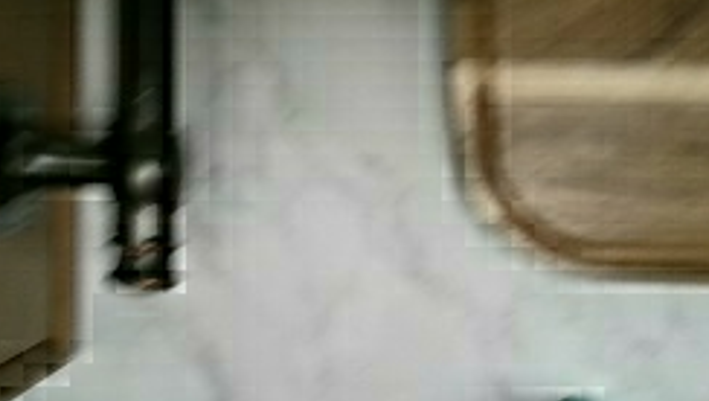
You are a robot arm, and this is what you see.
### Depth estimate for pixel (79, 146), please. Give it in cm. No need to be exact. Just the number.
29

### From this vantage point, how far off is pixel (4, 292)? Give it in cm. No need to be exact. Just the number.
31

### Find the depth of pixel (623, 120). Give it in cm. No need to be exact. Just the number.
35

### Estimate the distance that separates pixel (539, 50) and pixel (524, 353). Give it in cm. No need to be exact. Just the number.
12

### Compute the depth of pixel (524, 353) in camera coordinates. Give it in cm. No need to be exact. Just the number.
38

